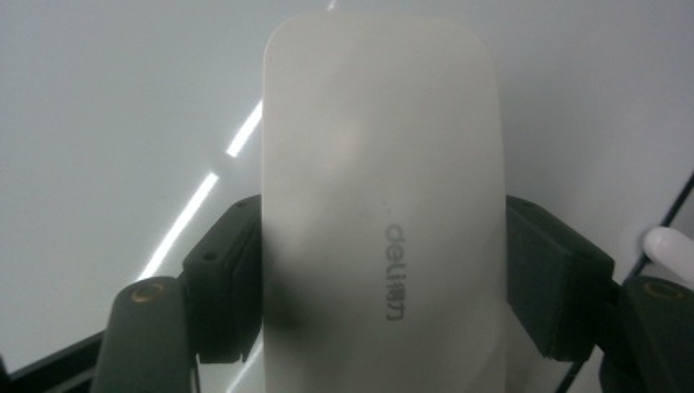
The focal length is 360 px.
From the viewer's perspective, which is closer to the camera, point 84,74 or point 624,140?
point 624,140

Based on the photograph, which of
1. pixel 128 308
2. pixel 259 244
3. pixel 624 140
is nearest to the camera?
pixel 128 308

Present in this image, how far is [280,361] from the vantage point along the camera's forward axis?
0.083 m

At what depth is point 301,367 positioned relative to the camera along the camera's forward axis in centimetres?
8.3

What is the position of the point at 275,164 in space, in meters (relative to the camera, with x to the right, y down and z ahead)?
(-0.017, -0.008, 0.083)

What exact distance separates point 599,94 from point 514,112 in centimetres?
3.4

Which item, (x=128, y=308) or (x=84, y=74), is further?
(x=84, y=74)

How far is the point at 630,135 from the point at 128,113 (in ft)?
0.726

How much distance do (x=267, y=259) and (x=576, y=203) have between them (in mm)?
109

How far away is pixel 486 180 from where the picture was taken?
0.087m

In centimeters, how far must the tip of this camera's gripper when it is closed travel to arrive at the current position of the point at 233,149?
9.6

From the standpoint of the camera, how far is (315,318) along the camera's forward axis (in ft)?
0.271

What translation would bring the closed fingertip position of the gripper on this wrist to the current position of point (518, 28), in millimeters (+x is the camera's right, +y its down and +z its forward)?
(51, -67, 12)

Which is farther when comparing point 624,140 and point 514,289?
point 624,140

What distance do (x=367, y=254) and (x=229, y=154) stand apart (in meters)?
0.117

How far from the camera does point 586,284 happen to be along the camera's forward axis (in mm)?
67

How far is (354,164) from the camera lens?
3.27 inches

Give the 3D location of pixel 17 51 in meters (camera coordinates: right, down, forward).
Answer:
(-0.172, -0.076, 0.184)

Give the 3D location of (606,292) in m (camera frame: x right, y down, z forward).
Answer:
(0.049, 0.018, 0.067)

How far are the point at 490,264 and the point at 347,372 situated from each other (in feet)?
0.141

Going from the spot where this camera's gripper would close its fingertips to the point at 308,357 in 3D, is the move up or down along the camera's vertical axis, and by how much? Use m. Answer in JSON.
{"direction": "down", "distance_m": 0.030}

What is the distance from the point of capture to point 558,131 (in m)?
0.125

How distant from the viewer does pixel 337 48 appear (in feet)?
0.280

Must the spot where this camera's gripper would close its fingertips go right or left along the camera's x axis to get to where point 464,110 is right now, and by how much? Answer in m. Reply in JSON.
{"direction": "right", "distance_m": 0.019}

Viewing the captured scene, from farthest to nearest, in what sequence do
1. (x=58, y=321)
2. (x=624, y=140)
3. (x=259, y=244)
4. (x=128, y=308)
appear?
1. (x=58, y=321)
2. (x=624, y=140)
3. (x=259, y=244)
4. (x=128, y=308)

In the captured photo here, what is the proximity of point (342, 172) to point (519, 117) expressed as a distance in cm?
7.7

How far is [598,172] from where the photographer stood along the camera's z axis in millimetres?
126
